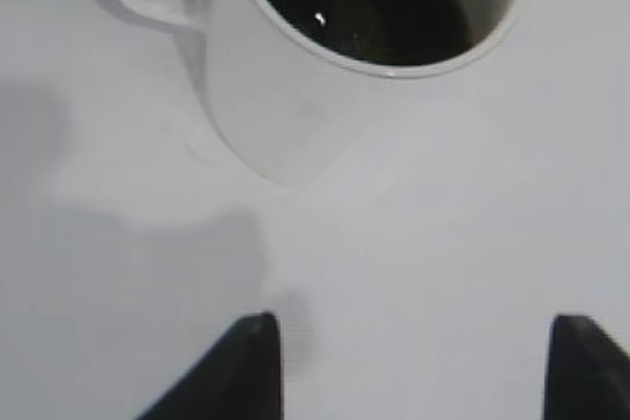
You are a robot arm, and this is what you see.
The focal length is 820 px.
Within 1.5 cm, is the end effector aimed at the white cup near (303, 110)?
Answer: No
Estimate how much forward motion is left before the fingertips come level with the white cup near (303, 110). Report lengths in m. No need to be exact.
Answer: ~0.12 m
